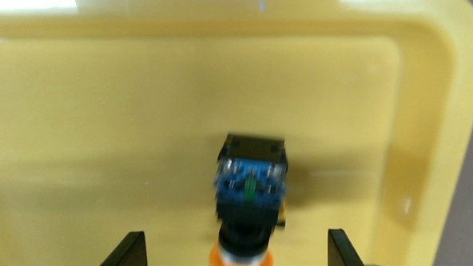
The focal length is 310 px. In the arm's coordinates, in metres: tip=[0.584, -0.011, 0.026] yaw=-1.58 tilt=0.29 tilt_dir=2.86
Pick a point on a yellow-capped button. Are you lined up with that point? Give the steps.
Yellow-capped button: pixel (249, 195)
Where the gripper would land: (237, 234)
Offset right in the image ≈ 0.007 m
Offset up in the image ≈ 0.026 m
Image right, in the arm's axes = (cos(yaw), sin(yaw)) = (cos(-1.58), sin(-1.58)) = (-0.009, -1.000)
Image up, in the arm's axes = (-sin(yaw), cos(yaw)) = (1.000, -0.009)
Move = offset right × image right + offset up × image up = 0.007 × (-0.009, -1.000) + 0.026 × (1.000, -0.009) = (0.026, -0.007) m
Goal = tip + move = (0.584, -0.011) + (0.026, -0.007) = (0.610, -0.018) m
Distance to move = √(0.026² + (-0.007)²) = 0.027 m
Lined up (within 0.02 m)? 0.027 ≥ 0.02, so no
